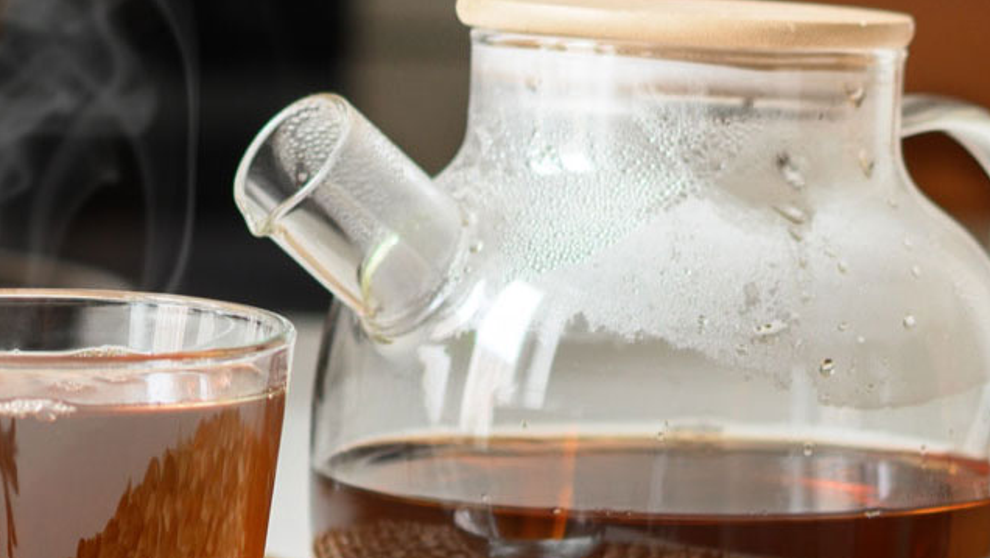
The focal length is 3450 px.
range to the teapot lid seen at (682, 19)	66 cm
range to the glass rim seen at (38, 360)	58 cm
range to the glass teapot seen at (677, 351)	66 cm
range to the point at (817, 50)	67 cm
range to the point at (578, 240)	68 cm
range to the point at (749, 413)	67 cm
